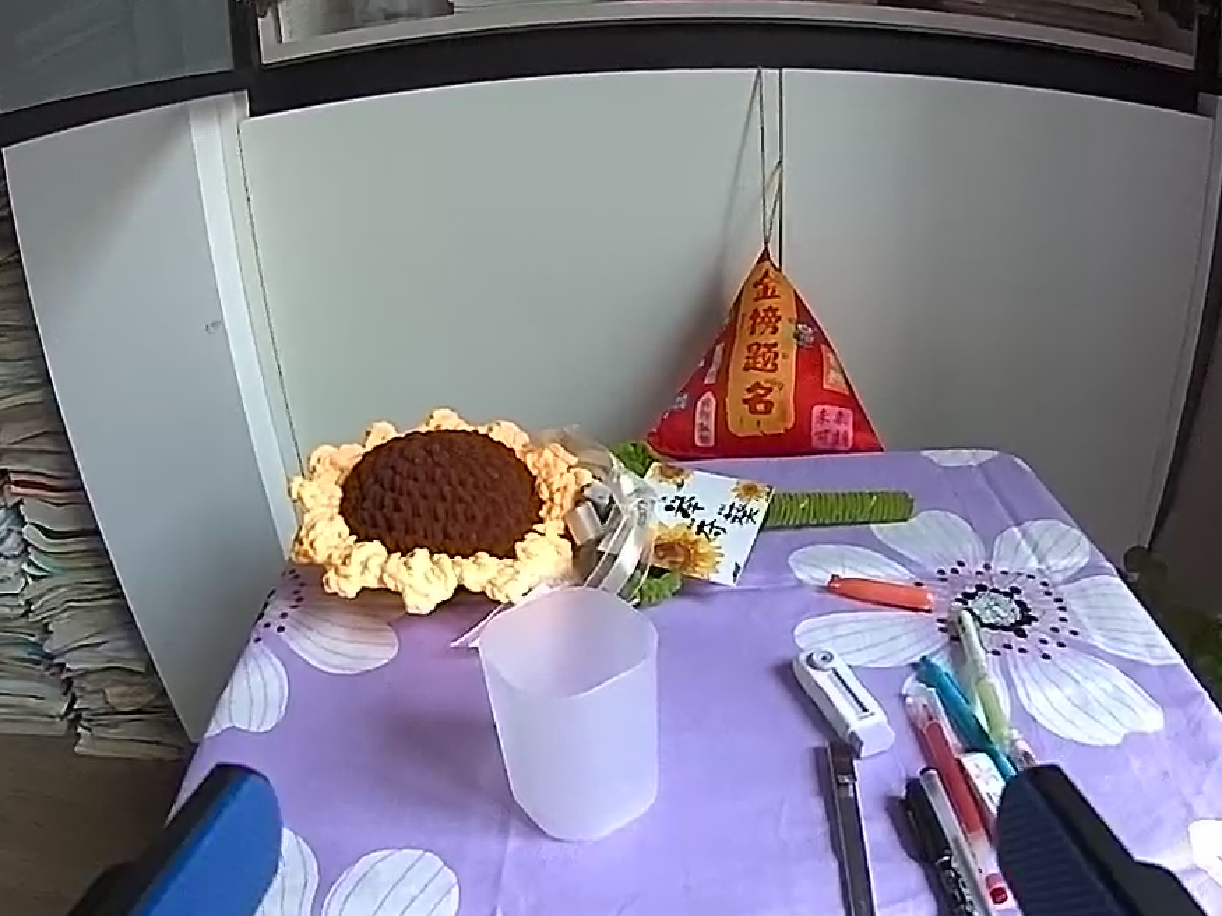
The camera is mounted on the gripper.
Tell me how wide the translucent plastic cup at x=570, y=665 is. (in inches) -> 2.7 inches
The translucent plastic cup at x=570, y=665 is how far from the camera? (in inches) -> 14.5 inches
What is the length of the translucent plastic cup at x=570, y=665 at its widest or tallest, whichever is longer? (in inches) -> 4.5 inches
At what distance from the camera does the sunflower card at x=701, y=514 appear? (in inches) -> 22.4 inches
